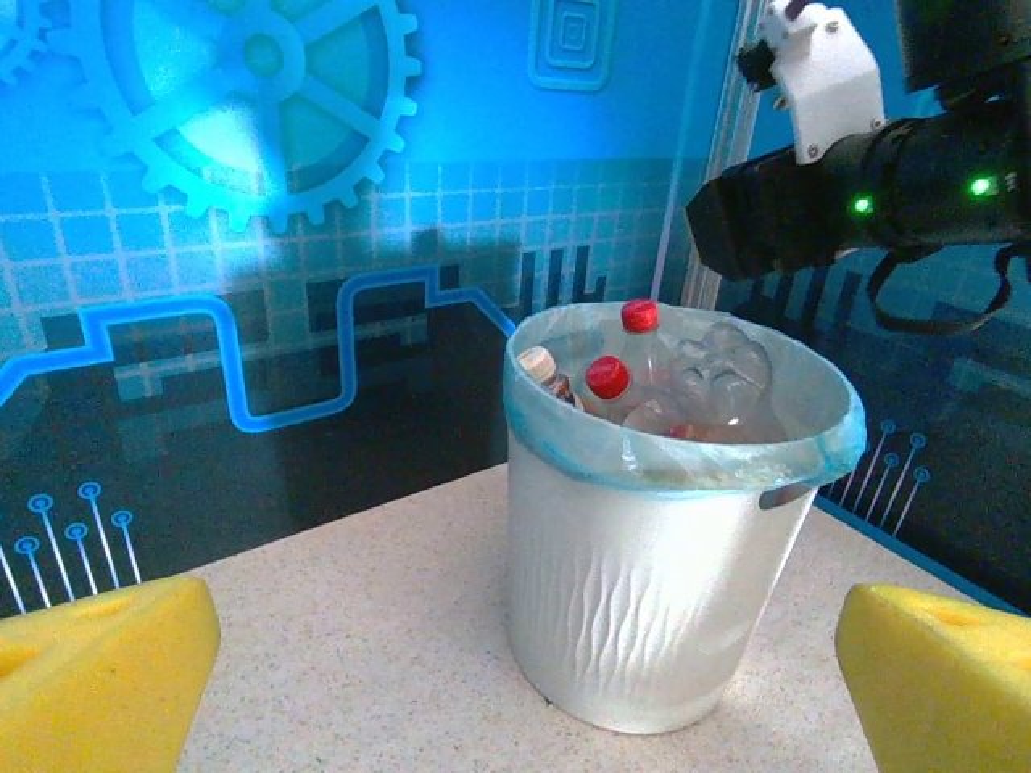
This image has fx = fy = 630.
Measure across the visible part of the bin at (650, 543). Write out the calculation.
Actual span ≈ 21.6 cm
Opposite edges: (509, 518), (803, 518)
Apparent span = 803 - 509 = 294 px
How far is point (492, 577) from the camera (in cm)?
67.5
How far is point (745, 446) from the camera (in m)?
0.38
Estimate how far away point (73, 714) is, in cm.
6.6
